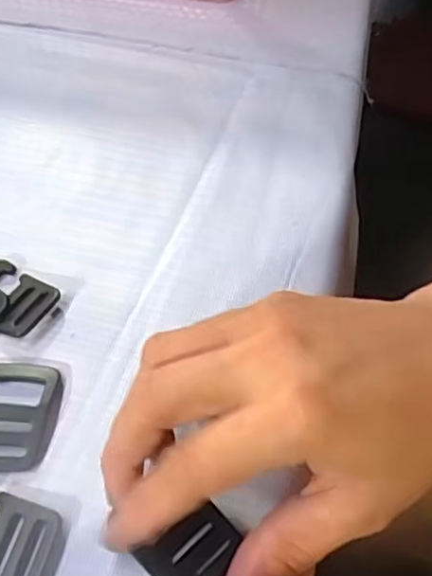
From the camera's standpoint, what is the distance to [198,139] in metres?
0.356

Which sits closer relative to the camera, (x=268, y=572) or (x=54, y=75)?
(x=268, y=572)

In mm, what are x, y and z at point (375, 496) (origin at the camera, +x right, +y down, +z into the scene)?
(48, 62, 201)

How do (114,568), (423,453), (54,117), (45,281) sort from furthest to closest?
(54,117) > (45,281) > (114,568) > (423,453)

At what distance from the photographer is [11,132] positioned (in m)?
0.350

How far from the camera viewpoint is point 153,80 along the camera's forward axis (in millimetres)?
387

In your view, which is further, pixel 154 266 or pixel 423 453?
pixel 154 266

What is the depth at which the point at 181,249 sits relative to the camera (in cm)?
30.5

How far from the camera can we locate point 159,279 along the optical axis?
0.962 ft

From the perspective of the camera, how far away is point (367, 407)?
191 millimetres

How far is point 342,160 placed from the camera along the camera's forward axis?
35.5cm

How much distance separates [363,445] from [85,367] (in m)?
0.122

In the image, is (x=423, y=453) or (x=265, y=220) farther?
(x=265, y=220)

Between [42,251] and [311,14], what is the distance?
0.951 feet

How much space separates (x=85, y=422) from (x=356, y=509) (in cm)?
10.6

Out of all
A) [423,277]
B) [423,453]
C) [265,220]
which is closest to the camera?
[423,453]

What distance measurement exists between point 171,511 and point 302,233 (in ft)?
0.531

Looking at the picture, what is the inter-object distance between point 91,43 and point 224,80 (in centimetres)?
9.7

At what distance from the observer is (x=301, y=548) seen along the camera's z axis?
0.675 ft

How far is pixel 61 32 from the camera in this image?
1.351 ft

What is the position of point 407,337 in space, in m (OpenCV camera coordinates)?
(0.062, 0.015, 0.208)

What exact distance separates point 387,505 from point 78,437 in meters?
0.115

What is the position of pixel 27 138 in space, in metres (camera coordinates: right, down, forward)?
(-0.110, -0.087, 0.348)
